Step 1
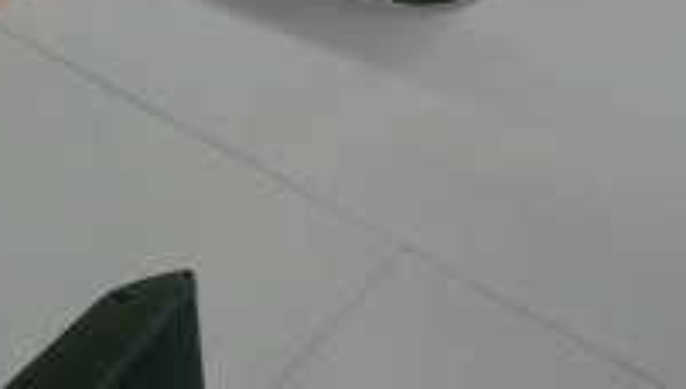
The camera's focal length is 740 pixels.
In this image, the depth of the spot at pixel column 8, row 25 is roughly 25.5 cm.
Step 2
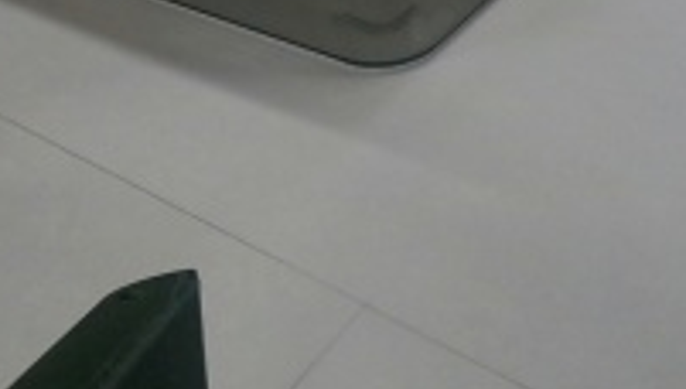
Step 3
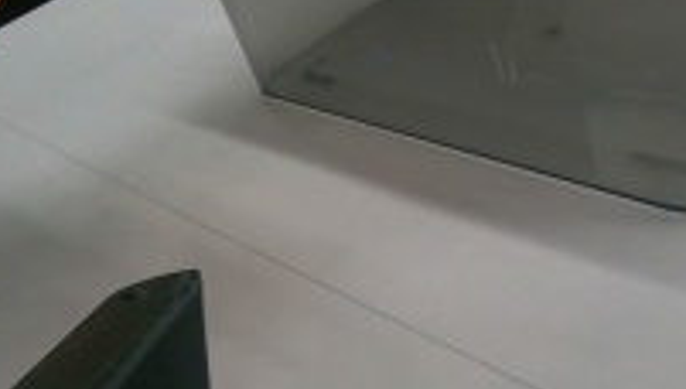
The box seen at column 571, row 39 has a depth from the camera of 20.0 cm.
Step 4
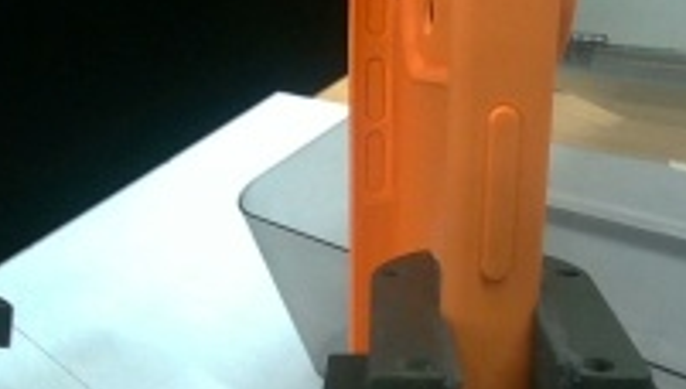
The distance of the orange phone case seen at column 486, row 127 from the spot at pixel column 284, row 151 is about 50.1 cm.
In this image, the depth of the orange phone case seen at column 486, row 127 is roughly 8.0 cm.
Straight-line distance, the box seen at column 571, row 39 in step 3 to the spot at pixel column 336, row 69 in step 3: 10.9 cm.
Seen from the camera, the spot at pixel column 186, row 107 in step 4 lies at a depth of 108.0 cm.
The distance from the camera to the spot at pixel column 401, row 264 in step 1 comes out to 16.4 cm.
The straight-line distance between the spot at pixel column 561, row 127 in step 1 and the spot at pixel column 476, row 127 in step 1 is 2.1 cm.
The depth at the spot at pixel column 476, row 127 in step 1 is 18.9 cm.
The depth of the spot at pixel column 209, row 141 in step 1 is 20.1 cm.
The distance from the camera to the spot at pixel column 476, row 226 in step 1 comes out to 16.7 cm.
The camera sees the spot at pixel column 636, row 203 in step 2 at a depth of 18.0 cm.
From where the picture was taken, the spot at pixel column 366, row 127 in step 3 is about 29.6 cm away.
